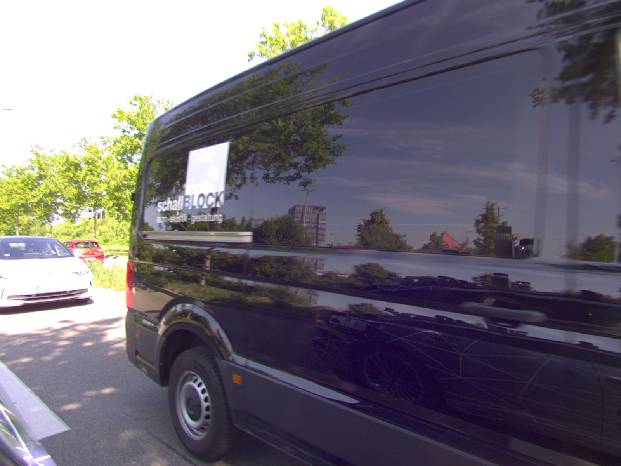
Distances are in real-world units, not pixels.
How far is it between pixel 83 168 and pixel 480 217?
136 ft

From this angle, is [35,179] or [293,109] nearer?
[293,109]

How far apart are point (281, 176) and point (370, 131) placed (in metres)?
0.65

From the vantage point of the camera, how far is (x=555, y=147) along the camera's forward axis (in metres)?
1.28

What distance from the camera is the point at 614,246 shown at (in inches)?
99.1

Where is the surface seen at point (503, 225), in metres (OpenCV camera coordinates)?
(0.68, -0.03, 1.35)

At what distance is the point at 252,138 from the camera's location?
7.47 feet

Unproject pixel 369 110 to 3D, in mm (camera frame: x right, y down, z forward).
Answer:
(270, -543, 1758)

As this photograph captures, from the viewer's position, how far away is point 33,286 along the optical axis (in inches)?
307

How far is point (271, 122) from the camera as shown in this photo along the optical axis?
2066 mm

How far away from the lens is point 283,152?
2.15 meters

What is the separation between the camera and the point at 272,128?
217 cm

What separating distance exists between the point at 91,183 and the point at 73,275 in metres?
31.7

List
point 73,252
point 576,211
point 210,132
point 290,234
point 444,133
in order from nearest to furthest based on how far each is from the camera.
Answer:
point 576,211, point 444,133, point 290,234, point 210,132, point 73,252

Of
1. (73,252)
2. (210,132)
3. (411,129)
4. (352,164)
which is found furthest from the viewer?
(73,252)

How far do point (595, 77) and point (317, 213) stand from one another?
3.96 ft

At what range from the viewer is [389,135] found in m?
1.69

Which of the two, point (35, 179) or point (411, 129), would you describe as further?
point (35, 179)

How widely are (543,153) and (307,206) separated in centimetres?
105

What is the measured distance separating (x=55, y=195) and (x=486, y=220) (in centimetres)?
5494

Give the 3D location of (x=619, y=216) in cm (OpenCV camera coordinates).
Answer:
(206, -11, 254)

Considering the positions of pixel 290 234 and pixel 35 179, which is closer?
pixel 290 234

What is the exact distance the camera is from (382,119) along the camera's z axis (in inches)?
66.0
